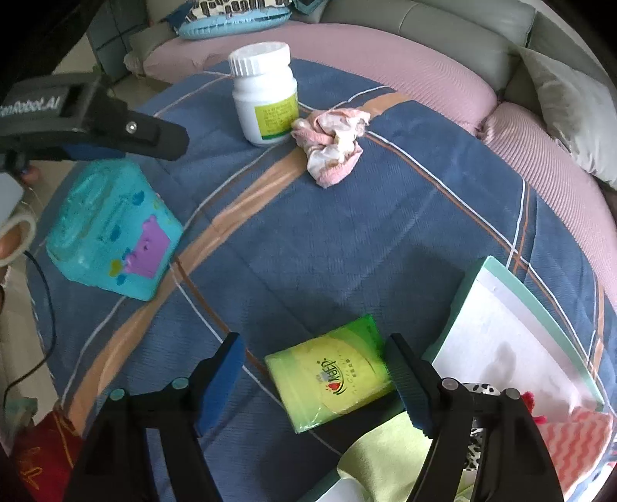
For this photo, is the point at x=484, y=347 or the yellow-green cloth seen at x=385, y=455 closer to the camera? Answer in a sentence. Answer: The nearer to the camera, of the point at x=484, y=347 and the yellow-green cloth seen at x=385, y=455, is the yellow-green cloth seen at x=385, y=455.
For this photo, is the point at x=136, y=294 or the teal case seen at x=115, y=231 closer to the camera? Answer in a sentence. Answer: The nearer to the camera, of the point at x=136, y=294 and the teal case seen at x=115, y=231, is the teal case seen at x=115, y=231.
For this photo, is the point at x=314, y=376 or the point at x=398, y=106 closer to the camera? Answer in a sentence. Answer: The nearer to the camera, of the point at x=314, y=376 and the point at x=398, y=106, is the point at x=314, y=376.
For this photo, is the point at x=250, y=151 or the green tissue pack seen at x=333, y=380 closer to the camera? Answer in a sentence. Answer: The nearer to the camera, of the point at x=250, y=151 and the green tissue pack seen at x=333, y=380, is the green tissue pack seen at x=333, y=380.
For this photo, is the point at x=482, y=369 or the point at x=180, y=250 closer to the camera? Answer in a sentence. Answer: The nearer to the camera, of the point at x=482, y=369 and the point at x=180, y=250, is the point at x=482, y=369.
